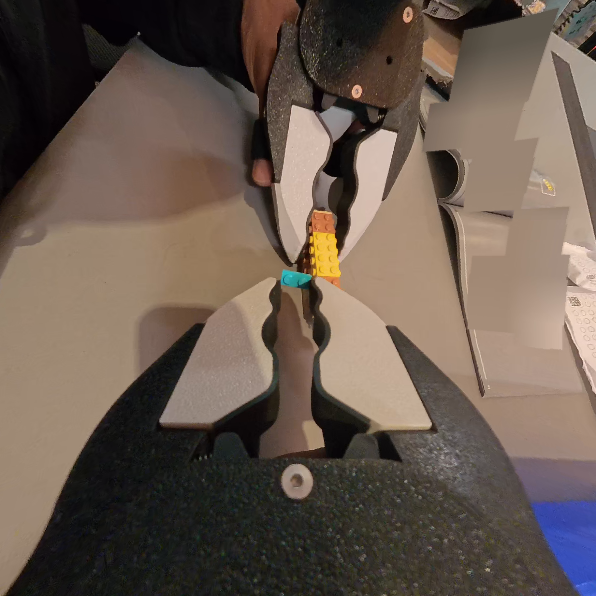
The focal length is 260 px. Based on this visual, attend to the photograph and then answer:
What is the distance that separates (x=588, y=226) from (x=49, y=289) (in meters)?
0.583

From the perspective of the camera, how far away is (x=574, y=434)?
0.238 meters

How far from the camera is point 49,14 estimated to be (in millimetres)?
155

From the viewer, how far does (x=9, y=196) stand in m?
0.158

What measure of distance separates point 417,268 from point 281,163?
15.8cm

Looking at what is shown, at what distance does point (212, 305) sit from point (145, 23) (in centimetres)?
23.4

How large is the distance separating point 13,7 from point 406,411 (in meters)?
0.248

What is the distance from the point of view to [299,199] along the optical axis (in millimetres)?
165

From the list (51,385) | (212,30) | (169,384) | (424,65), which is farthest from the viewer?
(424,65)

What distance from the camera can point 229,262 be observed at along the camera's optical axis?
189 mm

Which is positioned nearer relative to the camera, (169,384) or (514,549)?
(514,549)

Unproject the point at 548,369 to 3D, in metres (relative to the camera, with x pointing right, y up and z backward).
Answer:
(0.238, -0.067, -0.251)

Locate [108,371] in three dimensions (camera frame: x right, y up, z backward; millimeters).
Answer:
(-108, -41, -147)

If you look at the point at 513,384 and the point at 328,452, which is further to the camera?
the point at 513,384

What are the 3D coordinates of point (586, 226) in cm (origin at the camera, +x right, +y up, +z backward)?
(38.8, 9.7, -35.8)

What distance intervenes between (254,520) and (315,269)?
143 mm

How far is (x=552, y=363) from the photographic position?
25.5cm

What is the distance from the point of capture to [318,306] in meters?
0.104

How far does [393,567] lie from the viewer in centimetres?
4.0

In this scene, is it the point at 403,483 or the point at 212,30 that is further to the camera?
the point at 212,30

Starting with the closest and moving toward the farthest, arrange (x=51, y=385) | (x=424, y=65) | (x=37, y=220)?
(x=51, y=385) → (x=37, y=220) → (x=424, y=65)

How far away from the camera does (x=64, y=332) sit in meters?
0.146

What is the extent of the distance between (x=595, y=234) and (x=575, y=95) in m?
0.331
